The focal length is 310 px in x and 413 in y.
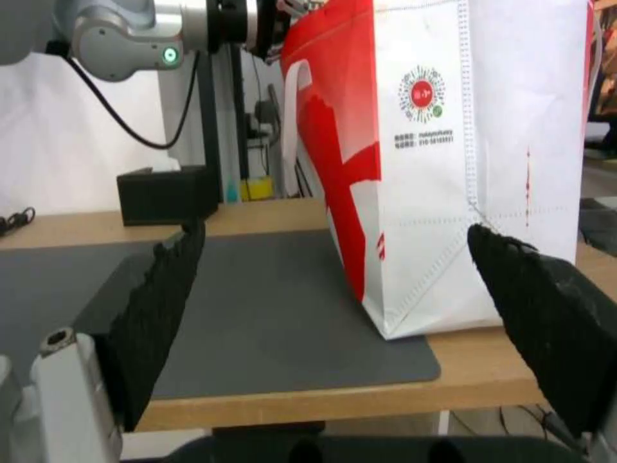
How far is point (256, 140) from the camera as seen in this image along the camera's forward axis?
1.965m

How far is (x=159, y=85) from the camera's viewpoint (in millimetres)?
845

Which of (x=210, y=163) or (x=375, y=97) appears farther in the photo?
(x=210, y=163)

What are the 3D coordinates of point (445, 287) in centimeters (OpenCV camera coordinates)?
(14.0, 4.1, 32.0)

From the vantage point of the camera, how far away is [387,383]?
293 millimetres

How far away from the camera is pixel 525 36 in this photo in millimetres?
283

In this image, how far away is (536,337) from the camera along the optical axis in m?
0.091

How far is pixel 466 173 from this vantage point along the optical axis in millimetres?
303

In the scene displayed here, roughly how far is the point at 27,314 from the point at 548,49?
2.197 feet

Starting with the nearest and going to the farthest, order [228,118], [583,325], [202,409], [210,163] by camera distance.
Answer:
[583,325]
[202,409]
[210,163]
[228,118]

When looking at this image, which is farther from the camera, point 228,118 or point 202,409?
point 228,118

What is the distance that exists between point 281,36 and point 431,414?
38.6cm

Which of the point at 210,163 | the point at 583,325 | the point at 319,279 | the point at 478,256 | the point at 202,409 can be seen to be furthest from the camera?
the point at 210,163

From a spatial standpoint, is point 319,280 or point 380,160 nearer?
point 380,160

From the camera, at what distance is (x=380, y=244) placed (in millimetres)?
318

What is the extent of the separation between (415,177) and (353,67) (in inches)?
4.10

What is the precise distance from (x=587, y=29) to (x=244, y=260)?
480 millimetres

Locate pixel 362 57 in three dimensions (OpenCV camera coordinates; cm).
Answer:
(5.2, -13.1, 30.6)

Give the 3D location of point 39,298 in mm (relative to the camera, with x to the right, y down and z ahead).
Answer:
(-412, 73, 472)

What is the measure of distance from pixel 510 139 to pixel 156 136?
33.54 inches

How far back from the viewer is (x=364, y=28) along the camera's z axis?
301 mm

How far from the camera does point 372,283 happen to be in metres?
0.332

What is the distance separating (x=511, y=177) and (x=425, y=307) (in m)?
0.127
